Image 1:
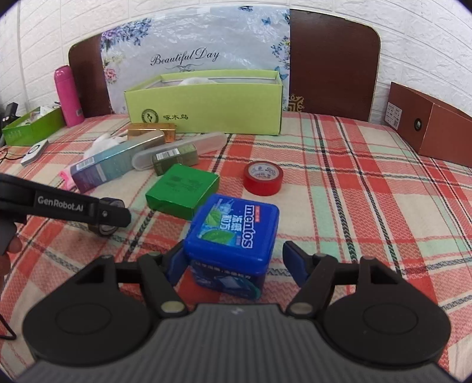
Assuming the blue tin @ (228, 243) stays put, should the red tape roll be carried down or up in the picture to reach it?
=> down
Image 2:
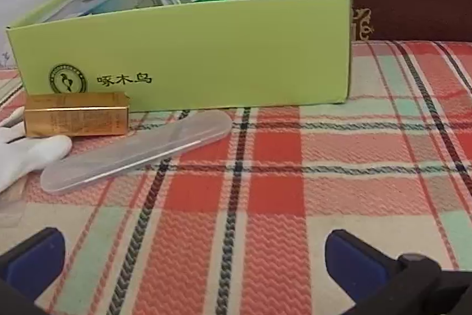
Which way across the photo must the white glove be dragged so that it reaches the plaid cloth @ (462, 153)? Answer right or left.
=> right
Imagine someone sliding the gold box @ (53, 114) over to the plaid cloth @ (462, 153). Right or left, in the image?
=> right
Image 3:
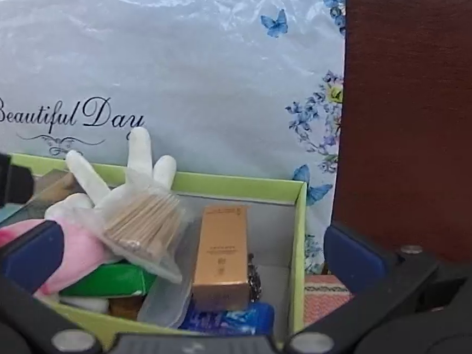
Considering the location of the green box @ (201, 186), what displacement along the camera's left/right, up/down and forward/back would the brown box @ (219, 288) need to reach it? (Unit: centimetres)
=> left 0.8 cm, up 4.3 cm and forward 10.5 cm
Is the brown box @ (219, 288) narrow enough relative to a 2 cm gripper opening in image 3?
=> nope
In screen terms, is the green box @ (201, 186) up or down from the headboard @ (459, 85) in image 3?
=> down
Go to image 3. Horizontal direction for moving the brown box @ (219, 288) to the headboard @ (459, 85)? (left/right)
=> right
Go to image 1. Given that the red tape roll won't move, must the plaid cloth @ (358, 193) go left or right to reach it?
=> left
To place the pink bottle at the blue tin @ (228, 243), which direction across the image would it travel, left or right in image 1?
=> right
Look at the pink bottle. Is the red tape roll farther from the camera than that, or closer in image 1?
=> closer
